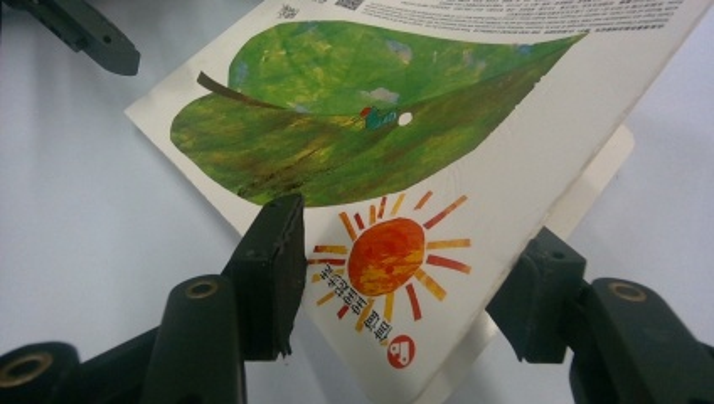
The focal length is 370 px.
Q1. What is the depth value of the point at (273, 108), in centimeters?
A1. Around 16.5 cm

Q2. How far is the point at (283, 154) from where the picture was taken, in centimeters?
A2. Around 14.7 cm

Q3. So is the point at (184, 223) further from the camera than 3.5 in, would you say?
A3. Yes

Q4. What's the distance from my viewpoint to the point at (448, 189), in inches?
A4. Around 3.5 in

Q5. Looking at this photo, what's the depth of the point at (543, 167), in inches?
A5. Around 3.2 in

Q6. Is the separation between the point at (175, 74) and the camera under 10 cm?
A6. No

